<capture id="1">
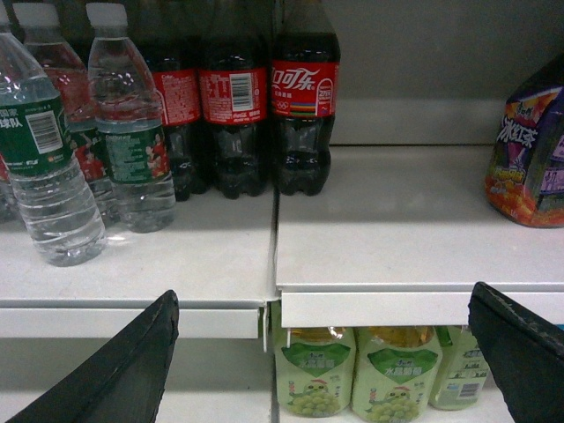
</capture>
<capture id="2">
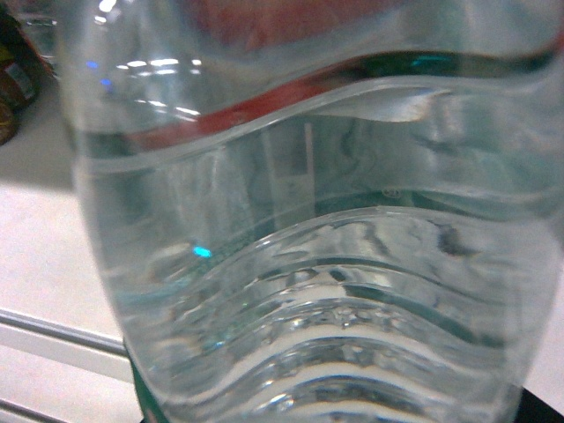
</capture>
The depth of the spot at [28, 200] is 31.5 cm.
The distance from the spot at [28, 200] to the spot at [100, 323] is 16.3 cm.
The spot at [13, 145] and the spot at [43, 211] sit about 12.9 cm from each other.
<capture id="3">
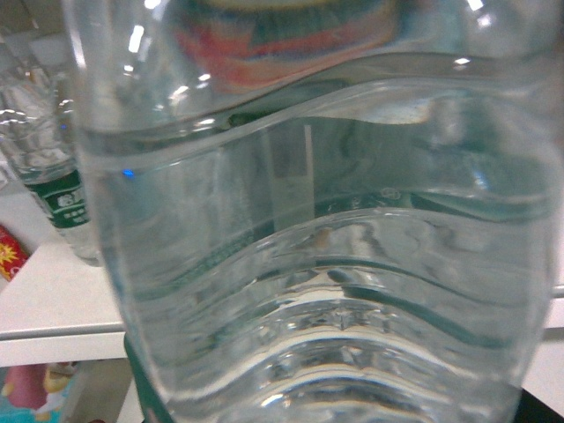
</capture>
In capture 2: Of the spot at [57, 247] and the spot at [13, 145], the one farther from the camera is the spot at [13, 145].
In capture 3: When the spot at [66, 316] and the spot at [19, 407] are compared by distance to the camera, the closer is the spot at [66, 316].
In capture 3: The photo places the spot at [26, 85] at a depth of 28.6 cm.
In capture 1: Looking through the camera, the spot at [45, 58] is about 31.7 cm away.
